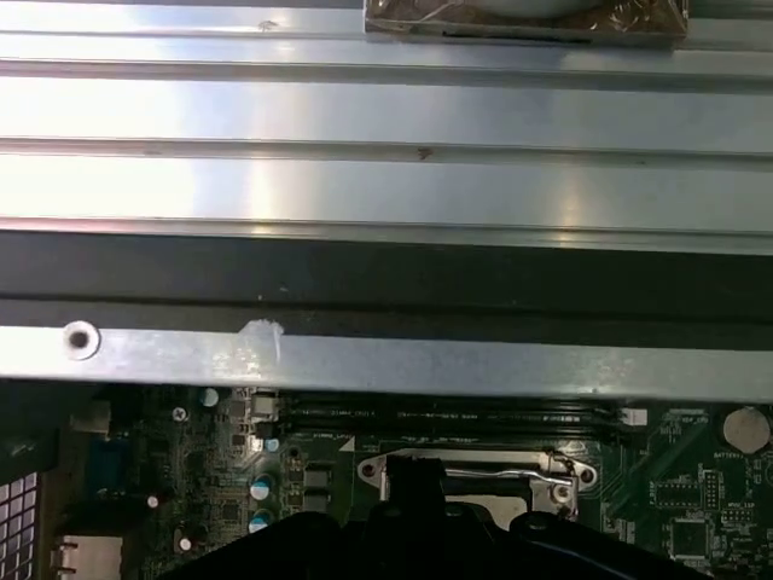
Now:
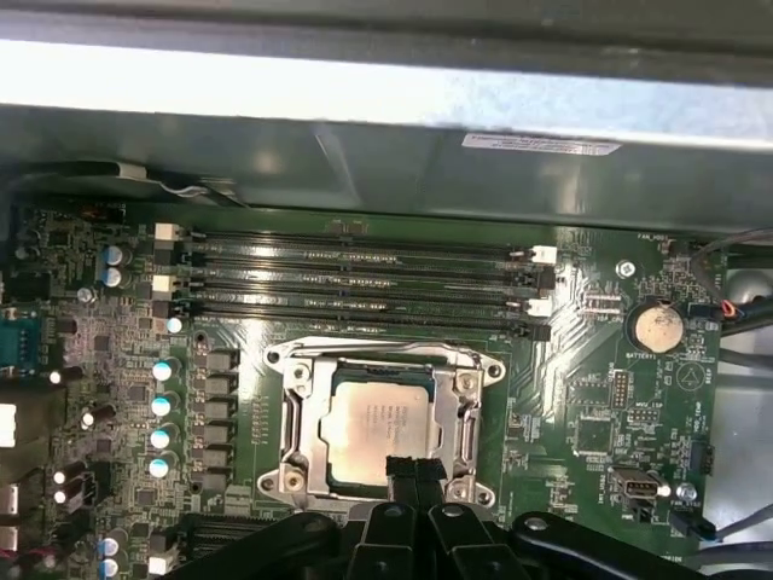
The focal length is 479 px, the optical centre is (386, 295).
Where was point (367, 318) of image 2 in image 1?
[460, 428]
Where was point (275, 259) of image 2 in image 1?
hidden
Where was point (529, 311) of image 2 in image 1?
[623, 419]
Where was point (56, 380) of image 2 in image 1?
[153, 504]
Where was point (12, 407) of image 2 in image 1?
[116, 539]
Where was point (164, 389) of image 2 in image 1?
[257, 507]
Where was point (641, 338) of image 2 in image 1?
[729, 440]
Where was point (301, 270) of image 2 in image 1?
hidden
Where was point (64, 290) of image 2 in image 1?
[158, 409]
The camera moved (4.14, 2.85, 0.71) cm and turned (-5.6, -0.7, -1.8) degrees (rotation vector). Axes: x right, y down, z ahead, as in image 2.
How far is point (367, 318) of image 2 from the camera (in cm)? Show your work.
Match in image 1: (460, 428)
Lens distortion: small
With the camera's turn undone = (460, 428) rotated by (5.6, 0.7, 1.8) degrees = (461, 381)
Disparity in x = 461 − 367 = 94 px
Pixels from centre = 461 − 386 = 75 px
Depth = (focal length × move right − pixels from centre × move ahead) ÷ disparity = (479 × 4.14 − 75 × 0.71) ÷ 94 = (1983.06 − 53.25) ÷ 94 = 1929.81 ÷ 94 = 20.5 cm
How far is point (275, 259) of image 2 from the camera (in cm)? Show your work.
Match in image 1: hidden, so can't triangulate
Estimated depth ≈ 20.3 cm
